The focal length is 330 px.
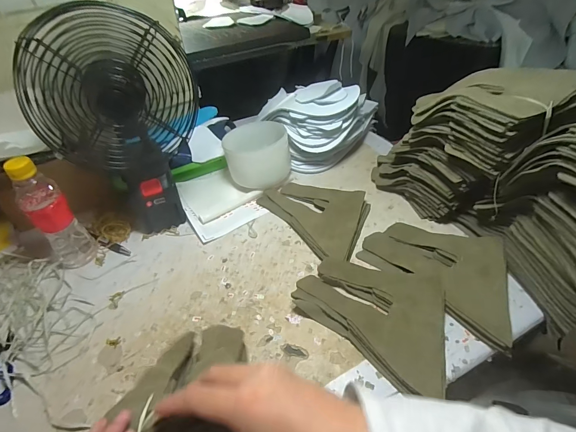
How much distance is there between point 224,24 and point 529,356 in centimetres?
111.1

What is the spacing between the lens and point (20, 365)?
40.4 centimetres

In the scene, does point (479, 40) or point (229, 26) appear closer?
point (229, 26)

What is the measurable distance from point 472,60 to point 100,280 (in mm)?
1824

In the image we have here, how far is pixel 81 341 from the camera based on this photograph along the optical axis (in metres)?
0.428

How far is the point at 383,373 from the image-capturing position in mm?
385

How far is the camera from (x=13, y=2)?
1.724 feet

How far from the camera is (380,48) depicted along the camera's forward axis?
195.0 centimetres

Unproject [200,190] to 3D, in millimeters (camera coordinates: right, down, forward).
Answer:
(-176, -51, 646)

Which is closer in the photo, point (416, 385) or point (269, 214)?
point (416, 385)

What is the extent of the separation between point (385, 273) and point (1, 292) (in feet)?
1.910

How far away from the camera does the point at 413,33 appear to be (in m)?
1.710

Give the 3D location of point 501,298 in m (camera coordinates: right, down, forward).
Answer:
(0.275, 0.107, 0.441)

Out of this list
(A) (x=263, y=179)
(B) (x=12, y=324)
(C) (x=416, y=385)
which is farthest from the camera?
(A) (x=263, y=179)

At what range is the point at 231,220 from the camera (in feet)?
1.931

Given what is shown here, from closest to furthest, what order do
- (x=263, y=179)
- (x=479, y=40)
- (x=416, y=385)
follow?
1. (x=416, y=385)
2. (x=263, y=179)
3. (x=479, y=40)

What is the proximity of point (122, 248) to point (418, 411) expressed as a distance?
0.487 metres

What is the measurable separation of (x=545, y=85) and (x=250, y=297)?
0.463 m

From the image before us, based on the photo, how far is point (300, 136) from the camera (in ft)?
2.088

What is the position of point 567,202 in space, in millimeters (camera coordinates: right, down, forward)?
(309, -15, 382)

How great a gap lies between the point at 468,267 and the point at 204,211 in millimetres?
430

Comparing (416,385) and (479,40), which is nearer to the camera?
(416,385)

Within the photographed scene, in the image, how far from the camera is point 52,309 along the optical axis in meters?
0.460
